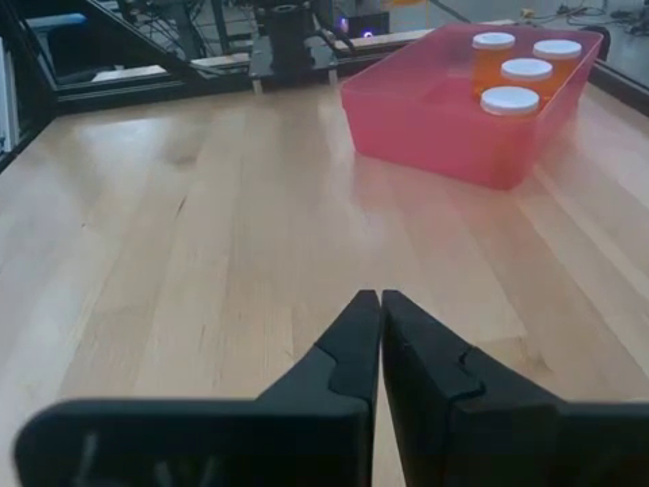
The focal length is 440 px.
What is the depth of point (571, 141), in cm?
44.1
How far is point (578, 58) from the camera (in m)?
0.438
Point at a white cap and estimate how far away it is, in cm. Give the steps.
Location: (506, 100)
Opposite edges: (480, 100), (538, 100)
Apparent size = 538 - 480 = 58 px
Physical size ≈ 4.6 cm
Depth = focal length · physical size / apparent size = 440 · 4.6 / 58 = 34.9 cm
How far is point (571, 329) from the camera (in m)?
0.262
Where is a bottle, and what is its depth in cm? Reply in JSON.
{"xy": [491, 42], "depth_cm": 48.5}
